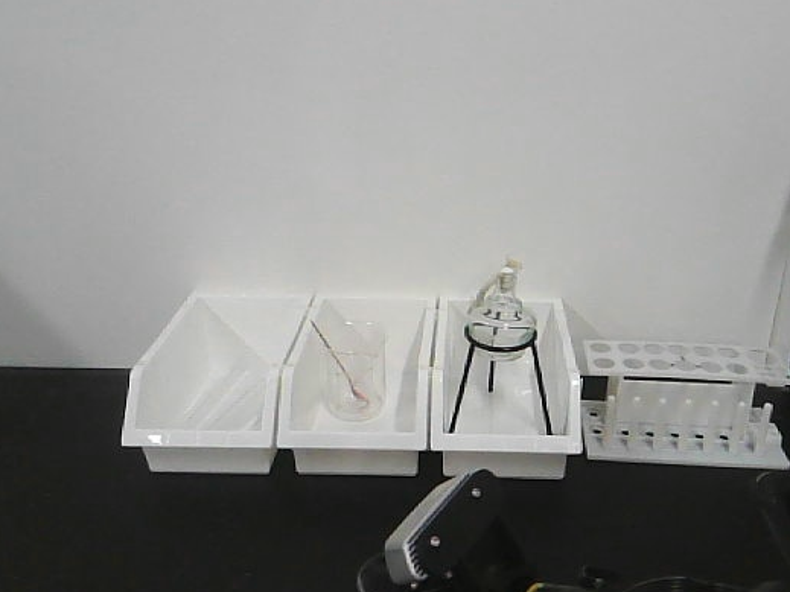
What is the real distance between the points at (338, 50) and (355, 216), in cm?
19.3
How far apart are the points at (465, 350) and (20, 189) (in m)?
0.58
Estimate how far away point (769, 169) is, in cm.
87.5
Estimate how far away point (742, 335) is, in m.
0.96
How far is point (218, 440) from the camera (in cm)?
77.2
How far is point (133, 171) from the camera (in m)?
0.90
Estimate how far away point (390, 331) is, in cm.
95.8
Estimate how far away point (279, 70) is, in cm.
84.4
